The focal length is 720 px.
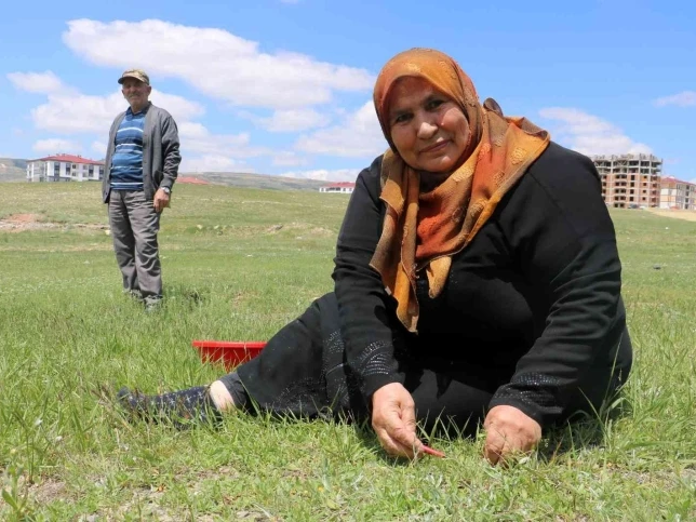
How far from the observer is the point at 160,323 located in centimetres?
532

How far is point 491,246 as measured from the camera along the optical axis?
2643mm

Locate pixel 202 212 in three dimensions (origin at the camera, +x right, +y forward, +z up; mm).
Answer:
(-7280, 36061, 2437)

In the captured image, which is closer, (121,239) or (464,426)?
(464,426)

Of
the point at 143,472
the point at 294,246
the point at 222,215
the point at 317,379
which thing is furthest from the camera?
the point at 222,215

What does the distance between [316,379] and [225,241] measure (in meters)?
24.8

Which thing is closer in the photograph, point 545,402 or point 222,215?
point 545,402

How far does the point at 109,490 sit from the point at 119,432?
1.53ft

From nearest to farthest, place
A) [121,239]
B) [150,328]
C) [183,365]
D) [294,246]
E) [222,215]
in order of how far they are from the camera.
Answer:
[183,365]
[150,328]
[121,239]
[294,246]
[222,215]

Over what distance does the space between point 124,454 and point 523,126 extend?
1.94 metres

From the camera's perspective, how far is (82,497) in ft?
7.56

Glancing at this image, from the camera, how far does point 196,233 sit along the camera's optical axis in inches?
1182

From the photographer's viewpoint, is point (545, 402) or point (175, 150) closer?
point (545, 402)

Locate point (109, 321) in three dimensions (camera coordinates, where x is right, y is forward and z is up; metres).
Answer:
(-1.80, 5.42, -0.46)

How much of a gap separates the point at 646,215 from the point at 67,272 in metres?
51.7

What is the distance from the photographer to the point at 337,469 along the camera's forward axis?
2.52 metres

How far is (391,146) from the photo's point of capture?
9.51 ft

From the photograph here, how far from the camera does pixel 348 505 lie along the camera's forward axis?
2.24m

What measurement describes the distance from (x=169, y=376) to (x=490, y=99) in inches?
80.1

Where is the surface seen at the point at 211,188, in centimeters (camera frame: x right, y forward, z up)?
(-1080, 5686, 572)

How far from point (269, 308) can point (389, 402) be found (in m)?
4.77

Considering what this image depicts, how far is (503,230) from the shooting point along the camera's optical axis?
8.63 feet

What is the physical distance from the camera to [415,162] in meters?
2.77
